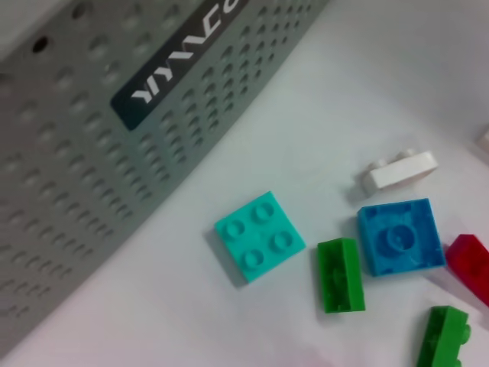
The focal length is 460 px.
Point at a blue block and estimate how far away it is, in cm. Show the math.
Location: (398, 231)
Edge pixels: (362, 242), (437, 231)
Apparent span = sqrt((437 - 362)^2 + (242 - 231)^2) = 76 px
Physical span: about 3.3 cm
Depth = focal length * physical span / apparent span = 460 * 3.3 / 76 = 20.0 cm
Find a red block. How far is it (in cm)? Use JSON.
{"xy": [467, 256], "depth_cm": 21.2}
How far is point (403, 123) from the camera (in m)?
0.239
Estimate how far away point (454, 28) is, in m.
0.255
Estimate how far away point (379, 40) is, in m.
0.252
